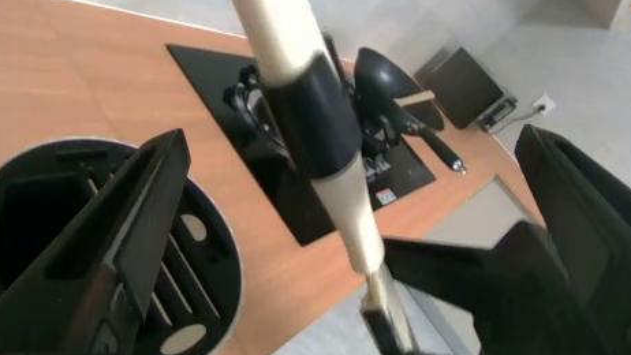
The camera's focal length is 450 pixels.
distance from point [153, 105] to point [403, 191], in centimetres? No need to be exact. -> About 62 centimeters
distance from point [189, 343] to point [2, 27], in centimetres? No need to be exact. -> About 50 centimeters
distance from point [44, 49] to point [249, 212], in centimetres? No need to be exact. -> About 33 centimeters
